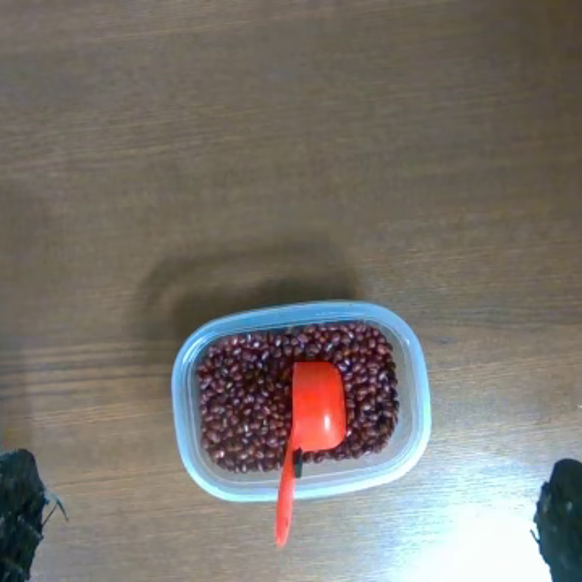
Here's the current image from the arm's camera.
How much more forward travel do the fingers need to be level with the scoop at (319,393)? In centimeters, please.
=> 20.4 centimeters in the pointing direction.
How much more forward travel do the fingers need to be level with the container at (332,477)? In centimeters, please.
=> 18.1 centimeters in the pointing direction.
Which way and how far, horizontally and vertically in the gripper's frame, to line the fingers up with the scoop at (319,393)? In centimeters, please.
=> In the end effector's frame, pointing the fingers straight at the scoop at (319,393) calls for a shift of 1.2 centimeters to the right and 12.7 centimeters down.
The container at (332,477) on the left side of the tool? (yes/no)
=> No
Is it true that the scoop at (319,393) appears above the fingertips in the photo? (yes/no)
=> Yes.
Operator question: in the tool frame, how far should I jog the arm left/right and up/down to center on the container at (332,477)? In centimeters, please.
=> Shift 2.1 centimeters to the right and 17.4 centimeters down.
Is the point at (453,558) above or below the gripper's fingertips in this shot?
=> The point at (453,558) appears below the gripper's fingertips in the shot.
